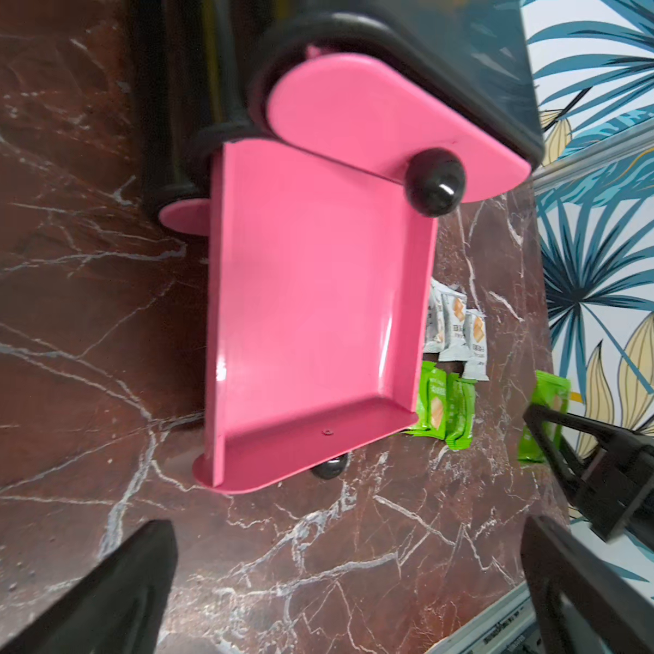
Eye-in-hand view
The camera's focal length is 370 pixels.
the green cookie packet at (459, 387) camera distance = 17 inches
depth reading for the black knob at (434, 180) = 7 inches
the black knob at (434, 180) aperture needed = 1 inch
